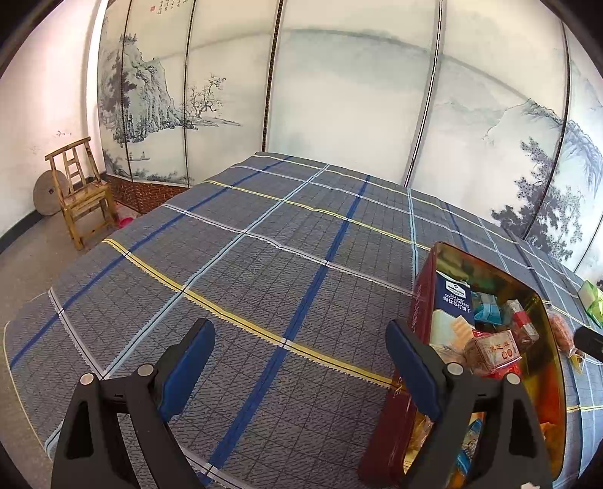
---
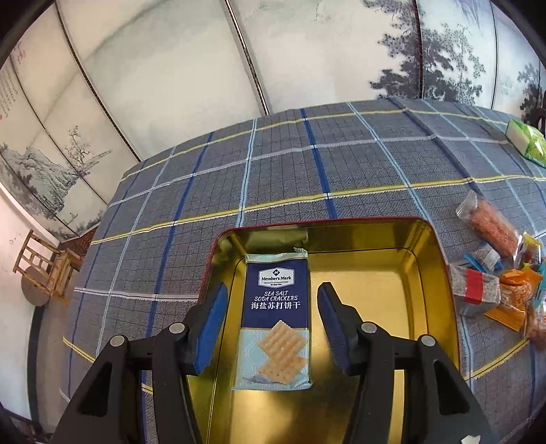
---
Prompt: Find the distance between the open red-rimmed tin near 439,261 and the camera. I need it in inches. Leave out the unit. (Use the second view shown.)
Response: 4.4

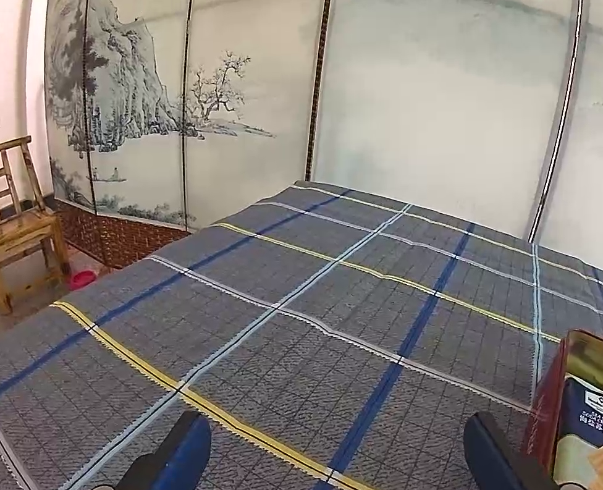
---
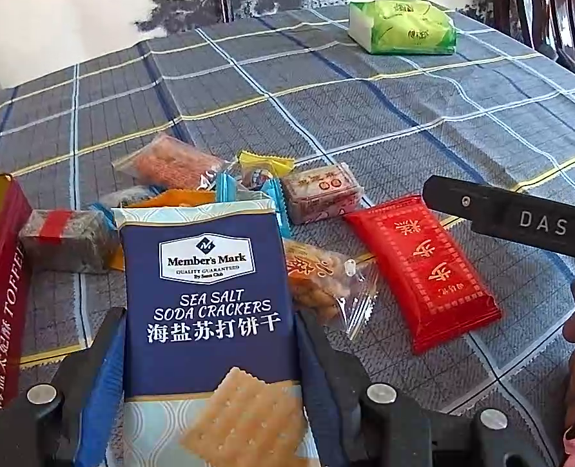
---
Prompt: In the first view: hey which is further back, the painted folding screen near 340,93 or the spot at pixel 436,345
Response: painted folding screen near 340,93

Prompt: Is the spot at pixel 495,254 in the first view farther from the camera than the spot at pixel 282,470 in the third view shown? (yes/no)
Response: yes

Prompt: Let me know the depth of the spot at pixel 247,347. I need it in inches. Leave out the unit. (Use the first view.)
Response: 6.2

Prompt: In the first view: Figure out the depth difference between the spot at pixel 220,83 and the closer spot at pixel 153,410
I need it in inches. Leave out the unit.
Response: 26.4

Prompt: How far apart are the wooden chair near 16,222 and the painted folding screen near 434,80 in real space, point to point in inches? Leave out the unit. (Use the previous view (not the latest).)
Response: 67.7

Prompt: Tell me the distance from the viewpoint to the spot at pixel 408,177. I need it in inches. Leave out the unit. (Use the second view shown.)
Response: 8.8

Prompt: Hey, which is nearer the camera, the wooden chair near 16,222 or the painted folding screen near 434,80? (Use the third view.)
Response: painted folding screen

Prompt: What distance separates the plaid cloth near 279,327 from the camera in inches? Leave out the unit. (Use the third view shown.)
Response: 10.7

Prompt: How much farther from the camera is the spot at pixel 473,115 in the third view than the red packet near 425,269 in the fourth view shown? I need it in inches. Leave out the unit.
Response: 16.1

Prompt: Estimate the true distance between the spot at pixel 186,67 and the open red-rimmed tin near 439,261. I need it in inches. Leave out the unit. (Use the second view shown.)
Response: 25.9

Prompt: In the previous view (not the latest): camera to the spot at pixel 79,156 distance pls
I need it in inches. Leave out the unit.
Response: 53.5

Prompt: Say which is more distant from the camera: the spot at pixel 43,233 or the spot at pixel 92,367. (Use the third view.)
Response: spot at pixel 43,233

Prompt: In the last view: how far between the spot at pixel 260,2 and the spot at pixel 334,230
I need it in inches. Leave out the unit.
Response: 26.1

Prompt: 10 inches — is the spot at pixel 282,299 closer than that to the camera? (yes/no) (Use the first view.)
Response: yes

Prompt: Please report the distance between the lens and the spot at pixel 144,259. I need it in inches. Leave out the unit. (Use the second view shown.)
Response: 9.9

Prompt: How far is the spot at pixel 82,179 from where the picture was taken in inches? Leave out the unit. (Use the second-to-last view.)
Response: 55.1

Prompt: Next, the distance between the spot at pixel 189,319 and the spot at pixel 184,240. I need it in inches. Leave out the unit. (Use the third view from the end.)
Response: 7.6

